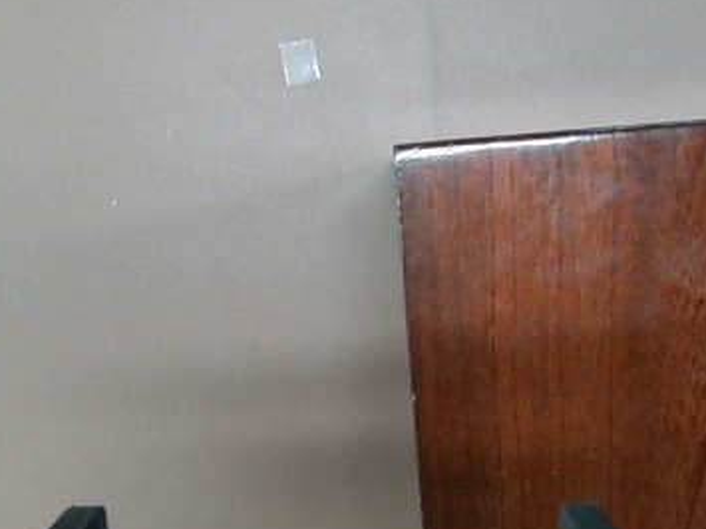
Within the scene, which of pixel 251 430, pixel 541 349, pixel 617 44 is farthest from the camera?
pixel 251 430

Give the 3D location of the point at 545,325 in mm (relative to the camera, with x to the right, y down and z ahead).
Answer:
(85, 27, 339)

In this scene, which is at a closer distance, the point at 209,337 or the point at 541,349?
the point at 541,349

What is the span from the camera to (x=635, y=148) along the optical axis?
331mm

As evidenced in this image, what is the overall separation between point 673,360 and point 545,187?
0.10m

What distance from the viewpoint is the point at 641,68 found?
1.729 ft

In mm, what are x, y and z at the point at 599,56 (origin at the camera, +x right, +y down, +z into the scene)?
(171, -144, 527)

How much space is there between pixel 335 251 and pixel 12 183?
237 millimetres

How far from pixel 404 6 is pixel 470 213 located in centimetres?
25.0

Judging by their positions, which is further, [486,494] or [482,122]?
[482,122]

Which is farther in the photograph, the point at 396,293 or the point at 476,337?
the point at 396,293

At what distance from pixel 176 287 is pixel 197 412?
93 millimetres

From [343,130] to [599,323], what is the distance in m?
0.26

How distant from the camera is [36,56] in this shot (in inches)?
21.46

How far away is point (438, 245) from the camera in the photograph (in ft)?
1.11

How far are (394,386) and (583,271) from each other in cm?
24.7

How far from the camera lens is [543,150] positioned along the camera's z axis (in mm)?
332

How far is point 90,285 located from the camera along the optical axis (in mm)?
560

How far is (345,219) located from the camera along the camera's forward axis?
54.7 cm

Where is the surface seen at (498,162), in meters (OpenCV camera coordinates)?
(0.063, -0.045, 0.334)

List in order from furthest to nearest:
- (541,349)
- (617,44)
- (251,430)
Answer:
1. (251,430)
2. (617,44)
3. (541,349)

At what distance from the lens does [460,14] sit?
1.735ft

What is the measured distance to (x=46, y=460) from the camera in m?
0.57
